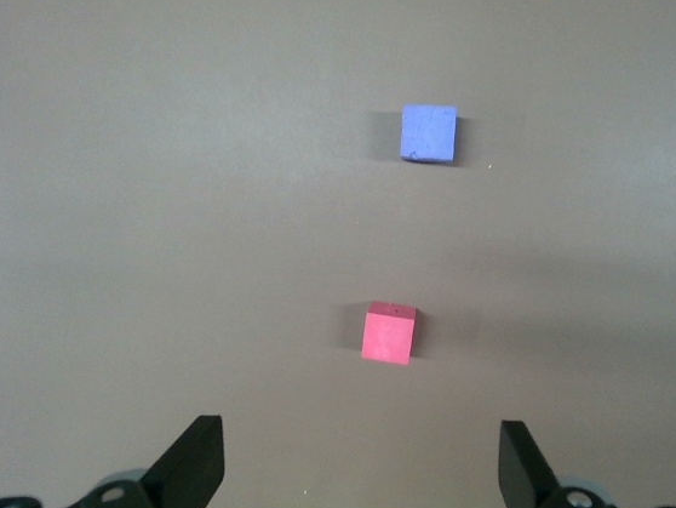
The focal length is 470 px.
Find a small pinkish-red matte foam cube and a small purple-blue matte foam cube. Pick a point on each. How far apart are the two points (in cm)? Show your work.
Small pinkish-red matte foam cube: at (389, 327), depth ≈ 57.9 cm
Small purple-blue matte foam cube: at (427, 124), depth ≈ 53.6 cm
Difference across the image ≈ 24.1 cm
Depth difference = 57.9 - 53.6 = 4.3 cm
Total distance = √(difference across the image² + depth difference²) = √(24.1² + 4.3²) = 24.5 cm
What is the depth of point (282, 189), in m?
0.617
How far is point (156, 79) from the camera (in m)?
0.605
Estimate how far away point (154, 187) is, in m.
0.629
